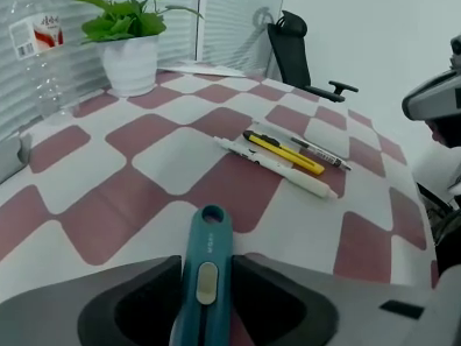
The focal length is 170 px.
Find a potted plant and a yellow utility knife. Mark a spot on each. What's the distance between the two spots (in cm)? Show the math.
Potted plant: at (126, 32), depth ≈ 20.2 cm
Yellow utility knife: at (266, 141), depth ≈ 19.9 cm
Offset in the image plane ≈ 25.1 cm
Depth offset = 20.2 - 19.9 = 0.3 cm
Total distance = sqrt(offset in the image plane^2 + depth offset^2) = sqrt(25.1^2 + 0.3^2) = 25.1 cm
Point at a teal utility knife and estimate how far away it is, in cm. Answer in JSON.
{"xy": [203, 320], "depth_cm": 8.3}
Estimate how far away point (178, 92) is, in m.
0.304
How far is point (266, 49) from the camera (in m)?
1.152
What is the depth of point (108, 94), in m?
0.293
